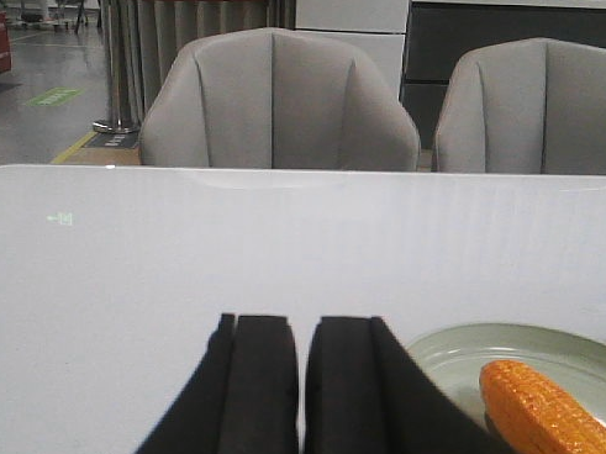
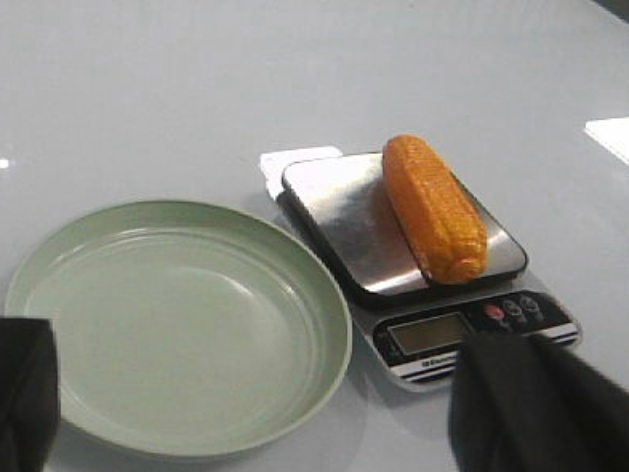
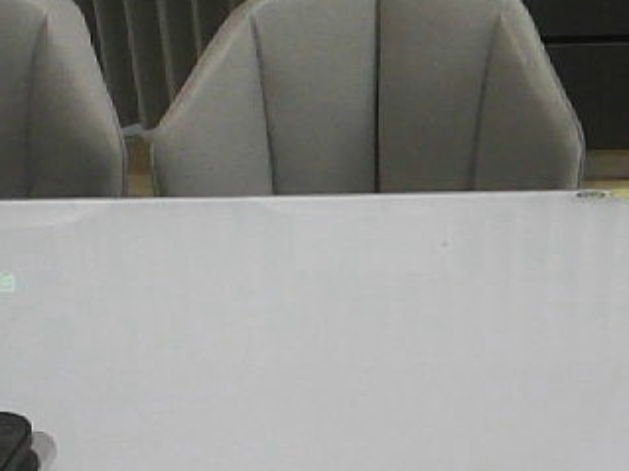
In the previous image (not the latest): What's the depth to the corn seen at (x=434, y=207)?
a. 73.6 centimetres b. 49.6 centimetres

b

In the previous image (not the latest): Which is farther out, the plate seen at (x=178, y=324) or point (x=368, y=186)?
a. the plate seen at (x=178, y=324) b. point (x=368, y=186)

b

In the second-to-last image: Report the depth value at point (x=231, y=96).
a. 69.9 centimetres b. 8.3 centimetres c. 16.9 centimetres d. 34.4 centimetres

a

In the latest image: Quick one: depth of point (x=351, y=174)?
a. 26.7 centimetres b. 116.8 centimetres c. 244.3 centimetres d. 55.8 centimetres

b

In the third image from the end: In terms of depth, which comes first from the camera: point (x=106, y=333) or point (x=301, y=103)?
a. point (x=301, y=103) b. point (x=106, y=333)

b

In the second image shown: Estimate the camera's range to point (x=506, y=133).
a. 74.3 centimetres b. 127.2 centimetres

a

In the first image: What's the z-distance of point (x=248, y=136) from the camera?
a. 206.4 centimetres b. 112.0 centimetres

b

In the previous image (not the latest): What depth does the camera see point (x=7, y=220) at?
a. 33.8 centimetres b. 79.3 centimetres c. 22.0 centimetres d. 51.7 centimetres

d

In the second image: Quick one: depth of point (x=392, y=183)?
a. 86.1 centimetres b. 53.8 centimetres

b

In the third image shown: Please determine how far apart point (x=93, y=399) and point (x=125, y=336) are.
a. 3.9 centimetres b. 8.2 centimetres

b

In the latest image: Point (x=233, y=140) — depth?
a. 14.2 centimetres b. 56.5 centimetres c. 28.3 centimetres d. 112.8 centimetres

d

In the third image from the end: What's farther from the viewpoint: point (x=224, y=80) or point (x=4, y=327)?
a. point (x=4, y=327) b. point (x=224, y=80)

b

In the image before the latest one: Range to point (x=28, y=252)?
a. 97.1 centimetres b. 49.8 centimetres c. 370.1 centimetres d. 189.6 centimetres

b

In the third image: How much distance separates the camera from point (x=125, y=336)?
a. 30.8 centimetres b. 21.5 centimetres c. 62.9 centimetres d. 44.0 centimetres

c

